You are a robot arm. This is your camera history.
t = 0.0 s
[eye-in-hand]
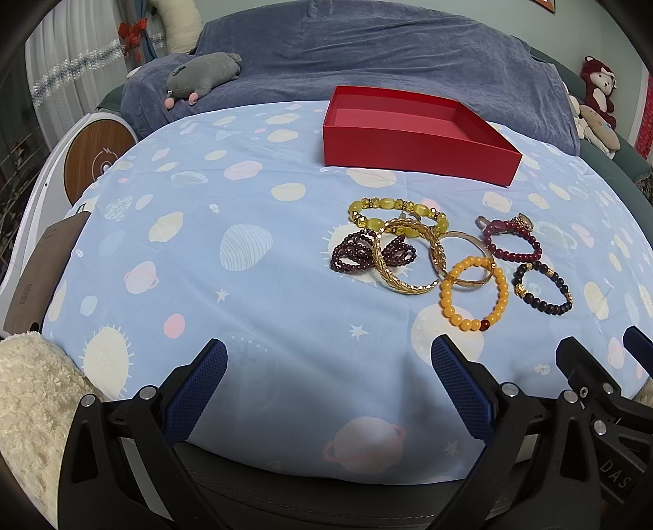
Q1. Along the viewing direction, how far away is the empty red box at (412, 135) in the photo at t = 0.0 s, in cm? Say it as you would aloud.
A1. twenty-two centimetres

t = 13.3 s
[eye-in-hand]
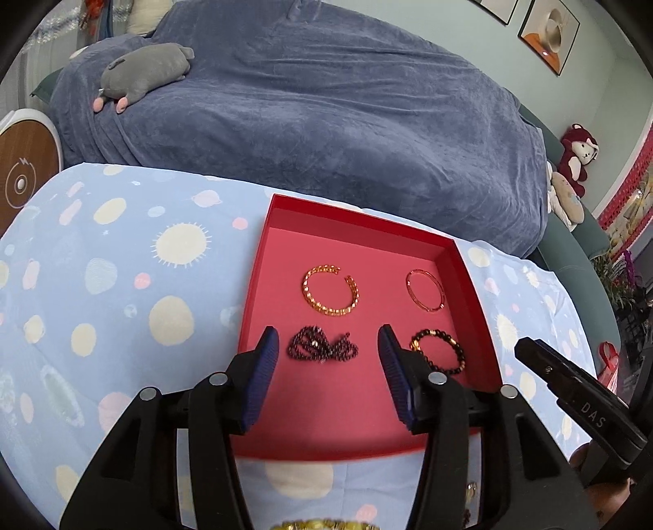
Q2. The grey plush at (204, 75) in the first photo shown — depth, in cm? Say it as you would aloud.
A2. seventy-nine centimetres

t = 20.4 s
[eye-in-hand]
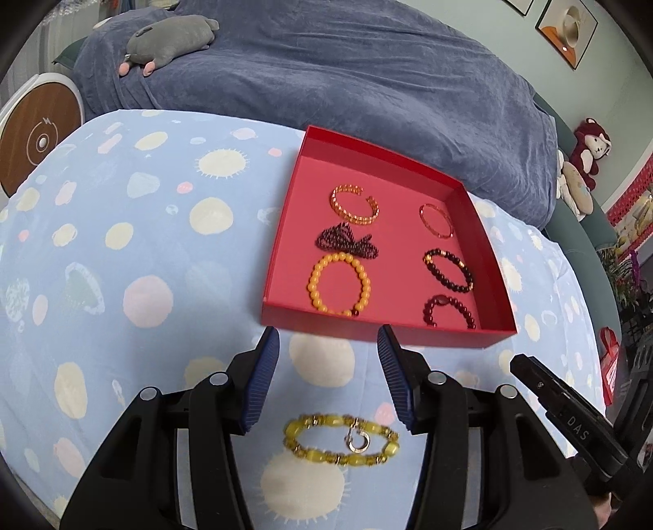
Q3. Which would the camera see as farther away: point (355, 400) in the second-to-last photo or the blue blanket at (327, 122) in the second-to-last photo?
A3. the blue blanket at (327, 122) in the second-to-last photo

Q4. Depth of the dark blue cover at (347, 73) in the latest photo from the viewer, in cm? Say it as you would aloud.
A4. seventy-nine centimetres

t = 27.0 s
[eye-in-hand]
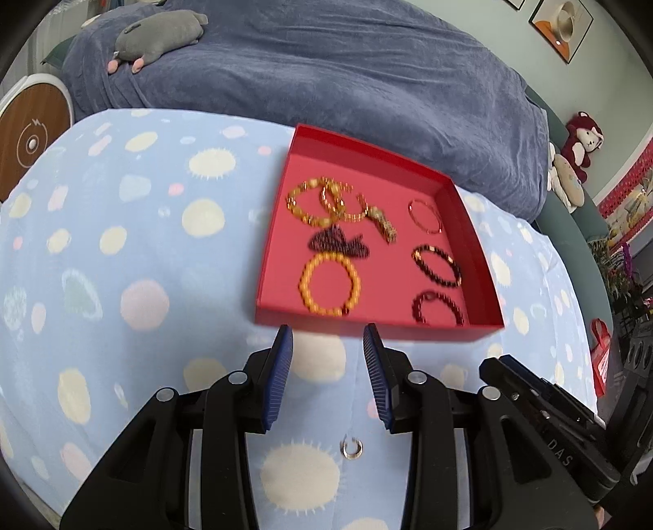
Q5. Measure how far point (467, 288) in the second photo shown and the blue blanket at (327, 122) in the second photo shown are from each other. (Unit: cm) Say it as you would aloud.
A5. sixty-five centimetres

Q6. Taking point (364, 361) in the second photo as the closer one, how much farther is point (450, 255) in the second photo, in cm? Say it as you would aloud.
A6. nine centimetres

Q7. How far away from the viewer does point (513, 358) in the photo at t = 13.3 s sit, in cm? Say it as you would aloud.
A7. twenty-seven centimetres

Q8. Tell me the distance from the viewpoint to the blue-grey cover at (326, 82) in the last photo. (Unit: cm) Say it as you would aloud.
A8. sixty-five centimetres

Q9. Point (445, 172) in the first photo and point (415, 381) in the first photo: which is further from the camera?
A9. point (445, 172) in the first photo

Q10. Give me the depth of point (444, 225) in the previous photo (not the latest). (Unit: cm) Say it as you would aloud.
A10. thirty-three centimetres

